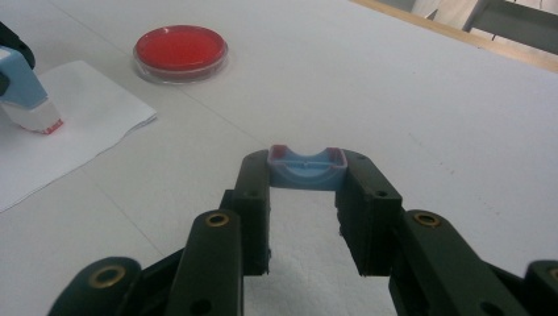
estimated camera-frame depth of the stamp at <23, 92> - 162 mm
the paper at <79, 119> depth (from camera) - 191 mm
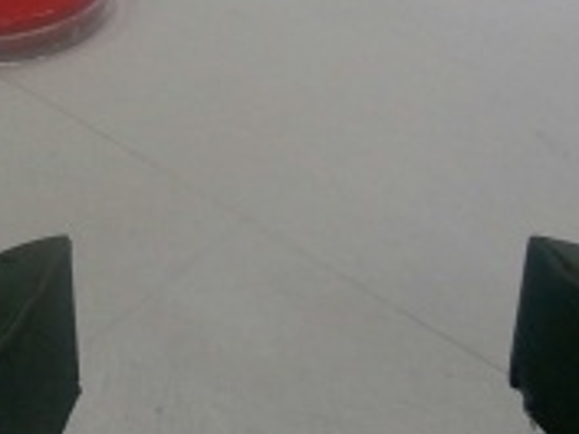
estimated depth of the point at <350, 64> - 259 mm
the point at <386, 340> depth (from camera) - 171 mm
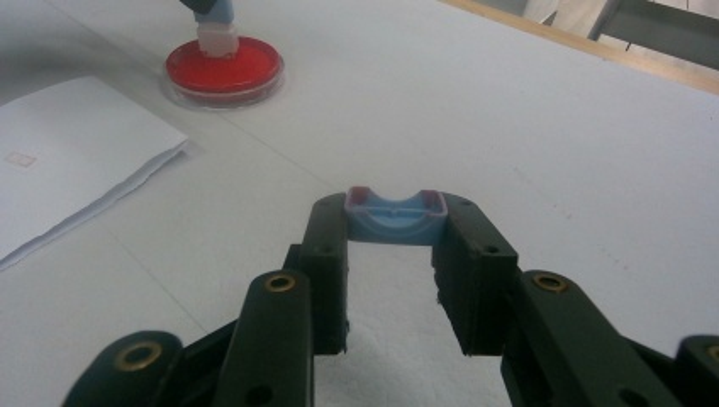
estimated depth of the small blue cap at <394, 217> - 85 mm
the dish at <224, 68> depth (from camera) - 247 mm
